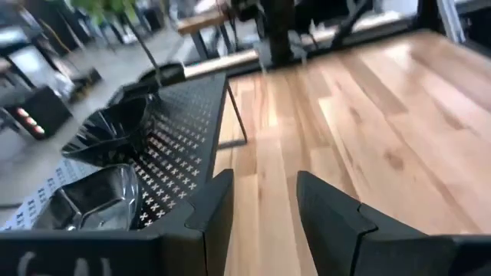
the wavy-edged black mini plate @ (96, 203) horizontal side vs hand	left
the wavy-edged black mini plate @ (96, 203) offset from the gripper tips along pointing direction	92 millimetres
